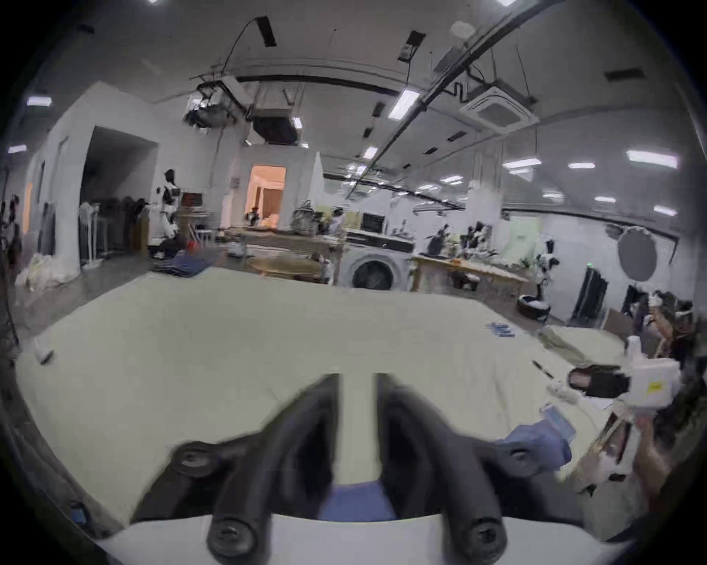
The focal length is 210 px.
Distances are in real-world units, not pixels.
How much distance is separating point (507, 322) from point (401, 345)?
0.83 metres

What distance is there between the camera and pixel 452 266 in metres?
1.80

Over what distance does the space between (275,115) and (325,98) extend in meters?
2.72

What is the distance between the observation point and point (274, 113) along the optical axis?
384.7cm

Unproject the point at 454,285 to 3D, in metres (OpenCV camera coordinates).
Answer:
(2.248, 0.055, 4.374)

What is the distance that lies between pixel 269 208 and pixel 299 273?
5234mm

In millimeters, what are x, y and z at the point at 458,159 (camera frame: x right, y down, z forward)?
(4142, -4876, 6692)

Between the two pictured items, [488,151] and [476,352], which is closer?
[476,352]

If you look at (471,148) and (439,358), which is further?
(471,148)

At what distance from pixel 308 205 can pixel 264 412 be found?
5.894 ft

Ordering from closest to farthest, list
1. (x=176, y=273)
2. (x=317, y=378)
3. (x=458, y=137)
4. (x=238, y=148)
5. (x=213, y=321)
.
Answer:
(x=317, y=378), (x=213, y=321), (x=176, y=273), (x=238, y=148), (x=458, y=137)

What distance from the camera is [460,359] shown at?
0.61 m

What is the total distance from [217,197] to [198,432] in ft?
21.40

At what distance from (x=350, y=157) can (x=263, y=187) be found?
4.03 meters

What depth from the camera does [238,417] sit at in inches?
11.58

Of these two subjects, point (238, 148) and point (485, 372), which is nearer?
point (485, 372)

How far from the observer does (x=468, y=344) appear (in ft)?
2.38

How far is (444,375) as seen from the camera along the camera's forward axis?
0.53 meters

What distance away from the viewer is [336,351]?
0.57 m

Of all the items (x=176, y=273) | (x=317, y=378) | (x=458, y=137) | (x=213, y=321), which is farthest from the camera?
(x=458, y=137)

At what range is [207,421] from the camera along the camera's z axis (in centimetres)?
25.9

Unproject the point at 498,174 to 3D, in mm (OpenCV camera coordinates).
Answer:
(5042, -3805, 5533)

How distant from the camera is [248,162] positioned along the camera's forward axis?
5342 mm
